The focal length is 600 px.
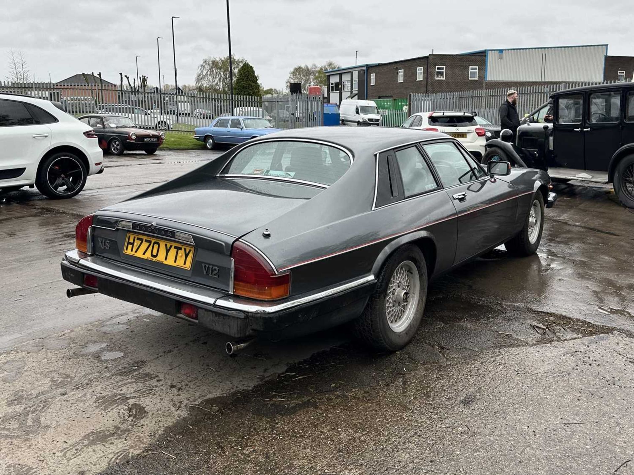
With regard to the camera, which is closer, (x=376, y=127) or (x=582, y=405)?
(x=582, y=405)

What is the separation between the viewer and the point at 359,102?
36.4m

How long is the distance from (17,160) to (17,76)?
92.2 ft

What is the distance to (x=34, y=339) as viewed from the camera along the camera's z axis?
4.07 meters

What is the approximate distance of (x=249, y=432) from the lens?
9.70 feet

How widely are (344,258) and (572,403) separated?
148 cm

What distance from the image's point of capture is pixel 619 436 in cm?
292

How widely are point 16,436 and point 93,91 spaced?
27996mm

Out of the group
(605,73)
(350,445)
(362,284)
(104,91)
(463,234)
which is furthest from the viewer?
(605,73)

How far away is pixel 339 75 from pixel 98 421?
68057 millimetres

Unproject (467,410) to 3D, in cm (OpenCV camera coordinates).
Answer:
(81, 93, 318)

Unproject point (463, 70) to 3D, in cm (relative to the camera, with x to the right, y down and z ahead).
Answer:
(1329, -1517, 5400)

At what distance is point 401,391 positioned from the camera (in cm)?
339

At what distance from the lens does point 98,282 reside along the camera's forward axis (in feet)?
12.1

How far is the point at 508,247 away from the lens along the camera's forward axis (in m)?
6.33

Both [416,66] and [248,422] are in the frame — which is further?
[416,66]

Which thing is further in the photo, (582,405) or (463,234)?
(463,234)

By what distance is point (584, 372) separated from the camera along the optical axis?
3633 millimetres

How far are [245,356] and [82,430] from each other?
117cm

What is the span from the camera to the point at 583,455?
2.77 meters

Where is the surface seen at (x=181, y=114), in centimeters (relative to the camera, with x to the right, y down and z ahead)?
(-687, -627, 3025)

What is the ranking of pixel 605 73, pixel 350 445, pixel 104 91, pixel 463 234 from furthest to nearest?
pixel 605 73 → pixel 104 91 → pixel 463 234 → pixel 350 445

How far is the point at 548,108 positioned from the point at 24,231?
32.4 feet
